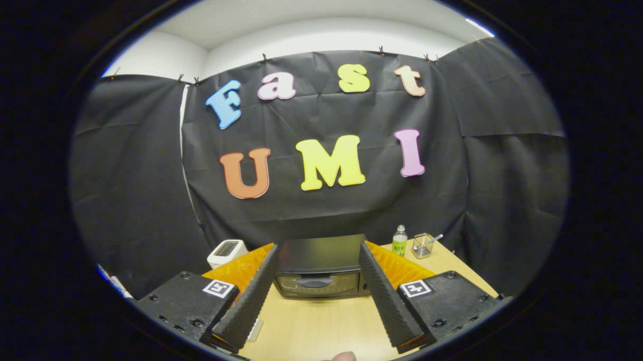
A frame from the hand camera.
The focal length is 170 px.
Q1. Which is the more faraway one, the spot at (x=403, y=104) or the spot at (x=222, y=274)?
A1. spot at (x=403, y=104)

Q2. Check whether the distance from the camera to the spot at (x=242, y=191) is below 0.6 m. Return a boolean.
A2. false

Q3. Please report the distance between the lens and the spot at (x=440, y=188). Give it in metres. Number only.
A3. 0.861

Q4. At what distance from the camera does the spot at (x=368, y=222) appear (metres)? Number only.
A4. 0.889

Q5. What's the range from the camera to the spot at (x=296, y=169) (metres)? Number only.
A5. 0.879

